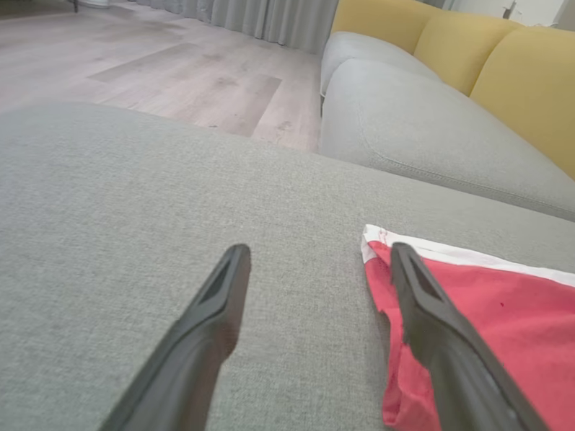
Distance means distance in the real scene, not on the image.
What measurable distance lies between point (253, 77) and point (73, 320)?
2.140 metres

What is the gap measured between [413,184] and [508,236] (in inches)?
5.10

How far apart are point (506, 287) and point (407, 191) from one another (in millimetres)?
183

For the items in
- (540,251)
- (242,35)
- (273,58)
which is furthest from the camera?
(242,35)

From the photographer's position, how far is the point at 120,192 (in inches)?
11.05

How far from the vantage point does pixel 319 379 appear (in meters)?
0.183

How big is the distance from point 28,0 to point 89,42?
3.317 ft

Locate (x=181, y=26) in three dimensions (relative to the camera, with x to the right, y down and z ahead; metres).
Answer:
(-0.854, -1.533, 2.946)

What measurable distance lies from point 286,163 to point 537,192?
0.531m

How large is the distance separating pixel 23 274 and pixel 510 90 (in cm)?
144.5

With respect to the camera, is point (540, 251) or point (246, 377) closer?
point (246, 377)

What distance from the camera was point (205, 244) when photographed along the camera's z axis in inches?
9.75

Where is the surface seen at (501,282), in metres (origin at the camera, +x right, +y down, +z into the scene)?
(0.156, 0.049, 0.244)

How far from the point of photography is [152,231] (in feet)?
0.818

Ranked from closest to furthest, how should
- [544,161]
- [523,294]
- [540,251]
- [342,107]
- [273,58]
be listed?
[523,294] → [540,251] → [544,161] → [342,107] → [273,58]

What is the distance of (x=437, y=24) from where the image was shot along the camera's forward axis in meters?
2.146

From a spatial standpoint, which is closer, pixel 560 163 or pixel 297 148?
pixel 560 163

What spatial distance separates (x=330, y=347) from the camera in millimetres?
199

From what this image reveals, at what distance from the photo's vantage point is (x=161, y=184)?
299 mm

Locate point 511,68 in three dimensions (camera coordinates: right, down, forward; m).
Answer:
(0.817, -0.543, 1.226)

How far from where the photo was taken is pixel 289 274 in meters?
0.239

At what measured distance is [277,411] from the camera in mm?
168

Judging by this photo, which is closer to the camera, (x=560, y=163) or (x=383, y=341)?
(x=383, y=341)
